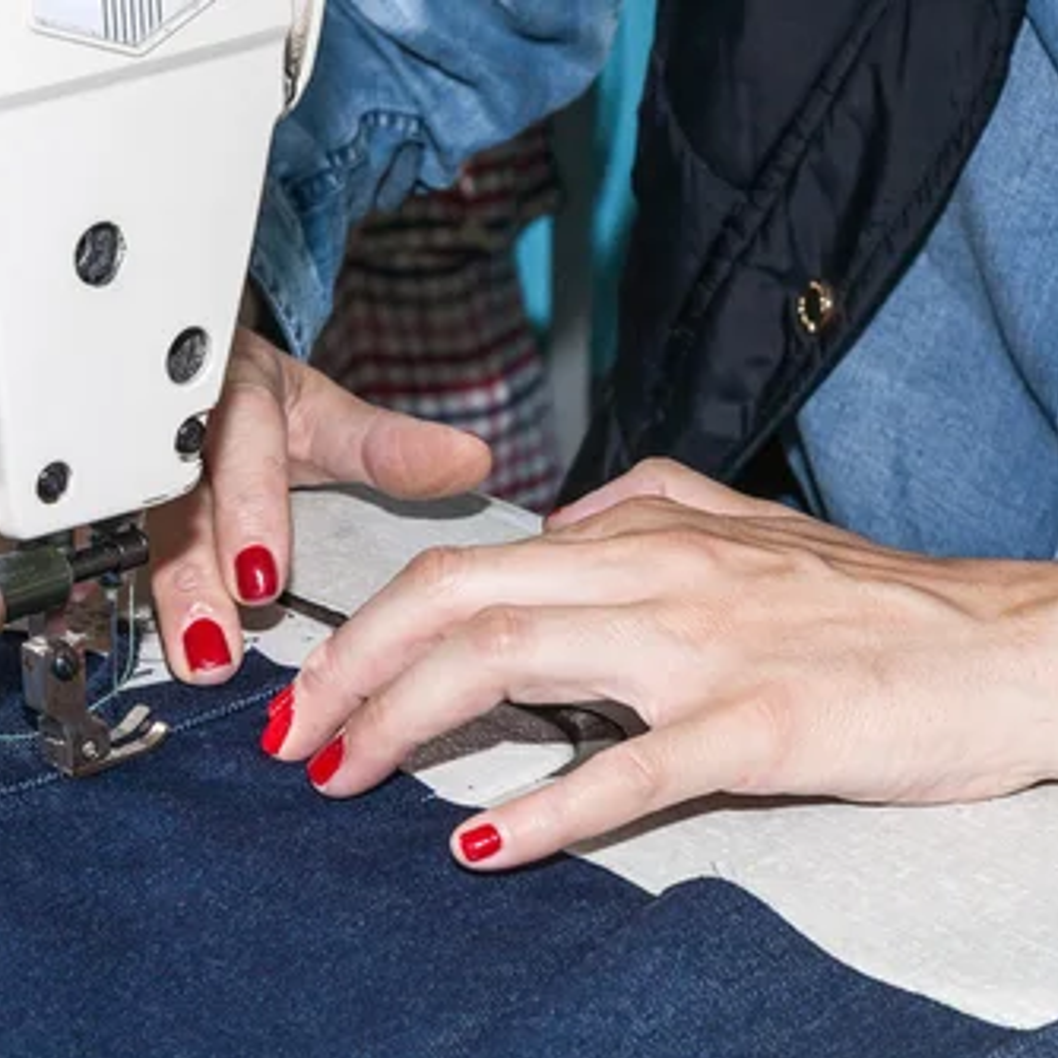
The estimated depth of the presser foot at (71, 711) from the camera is 846 mm.
